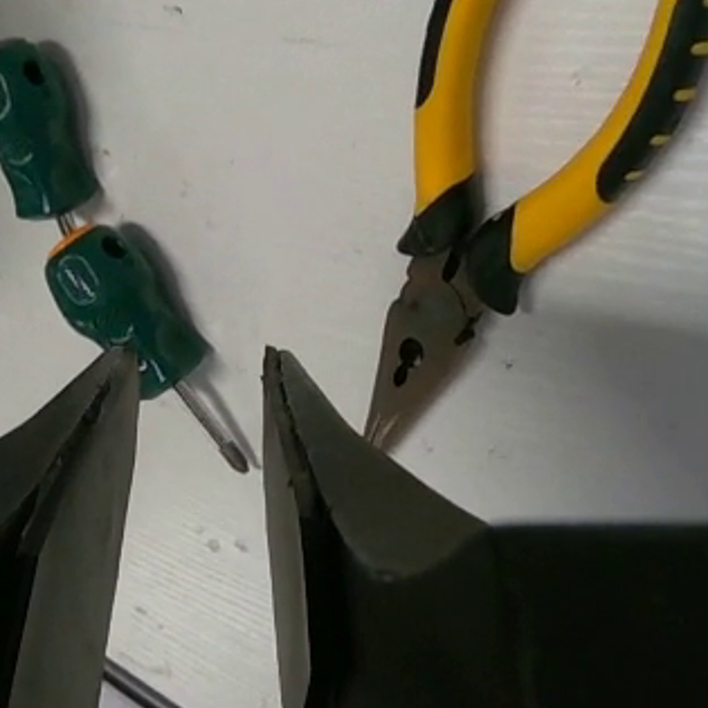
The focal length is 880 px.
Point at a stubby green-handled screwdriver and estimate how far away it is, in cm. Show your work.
Location: (19, 97)
Edges: (4, 40), (50, 216)
Apparent size = √((50 - 4)² + (216 - 40)²) = 182 px
Physical size ≈ 6.0 cm
Depth = focal length · physical size / apparent size = 880 · 6.0 / 182 = 29.0 cm
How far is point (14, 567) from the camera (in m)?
0.069
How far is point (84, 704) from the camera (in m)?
0.102
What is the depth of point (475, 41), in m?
0.197
